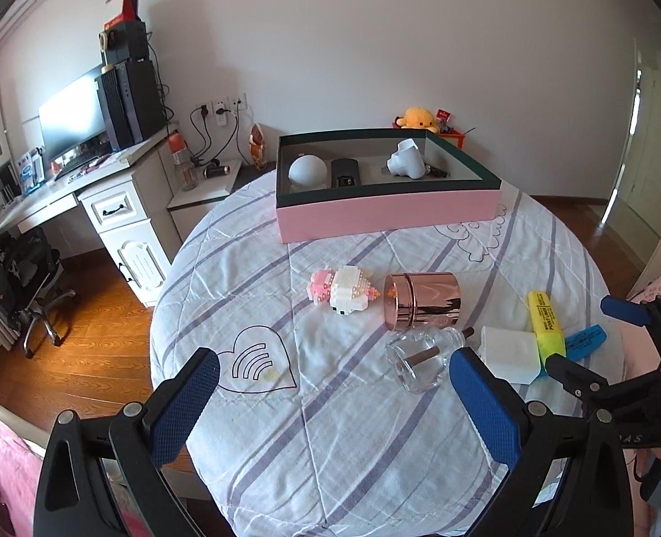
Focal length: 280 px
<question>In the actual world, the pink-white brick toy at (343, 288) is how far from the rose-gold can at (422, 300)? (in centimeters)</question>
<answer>6.3 cm</answer>
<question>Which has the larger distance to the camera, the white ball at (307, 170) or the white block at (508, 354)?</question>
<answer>the white ball</answer>
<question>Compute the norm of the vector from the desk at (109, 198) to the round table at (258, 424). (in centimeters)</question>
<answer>105.3 cm</answer>
